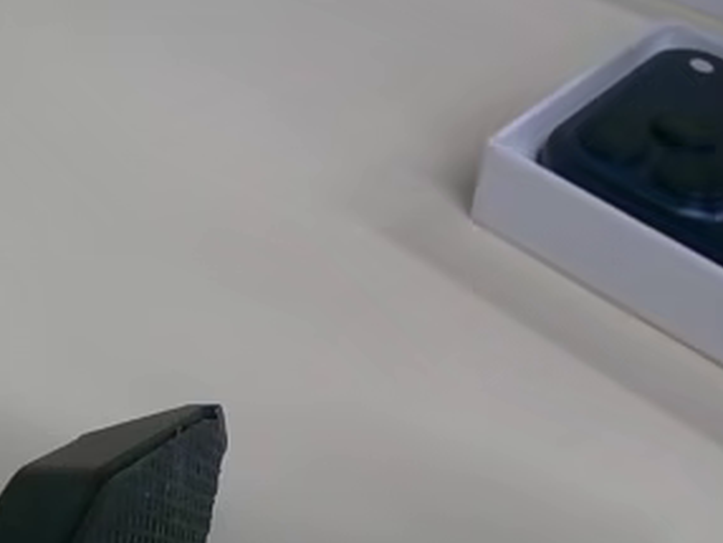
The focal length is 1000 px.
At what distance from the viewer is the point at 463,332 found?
0.625ft

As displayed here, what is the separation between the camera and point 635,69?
237 mm

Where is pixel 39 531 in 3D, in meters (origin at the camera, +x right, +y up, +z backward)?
(-0.022, -0.018, -0.070)

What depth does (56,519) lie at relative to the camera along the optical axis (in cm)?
7.2

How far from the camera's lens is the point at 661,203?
19.6cm

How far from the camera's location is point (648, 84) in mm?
231

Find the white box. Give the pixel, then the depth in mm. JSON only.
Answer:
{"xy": [663, 296], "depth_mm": 193}

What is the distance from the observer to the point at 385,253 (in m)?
0.204

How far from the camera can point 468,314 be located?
0.194m

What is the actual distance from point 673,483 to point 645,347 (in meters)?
0.034

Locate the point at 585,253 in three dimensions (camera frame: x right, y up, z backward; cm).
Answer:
(4.6, 0.3, -20.1)

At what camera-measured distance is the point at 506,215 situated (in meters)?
0.209
